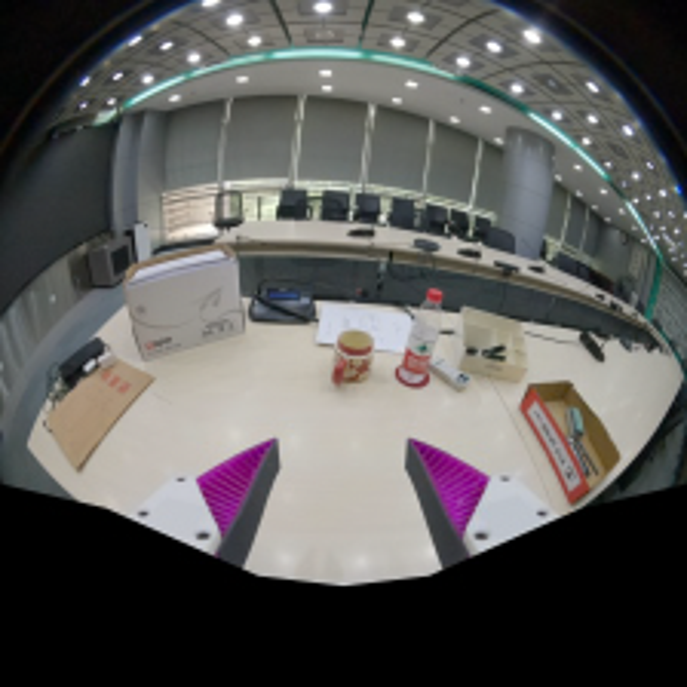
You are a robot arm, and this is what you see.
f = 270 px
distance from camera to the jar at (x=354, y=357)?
0.57 meters
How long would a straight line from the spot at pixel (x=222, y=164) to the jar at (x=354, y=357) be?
5.14 meters
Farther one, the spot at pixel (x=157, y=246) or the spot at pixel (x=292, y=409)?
the spot at pixel (x=157, y=246)
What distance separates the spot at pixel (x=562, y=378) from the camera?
0.69 meters
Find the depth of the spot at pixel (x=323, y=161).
4.22 meters
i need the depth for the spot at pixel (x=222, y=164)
3.74 meters
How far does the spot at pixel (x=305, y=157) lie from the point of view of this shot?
4.10 meters
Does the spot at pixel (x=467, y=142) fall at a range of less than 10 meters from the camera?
yes
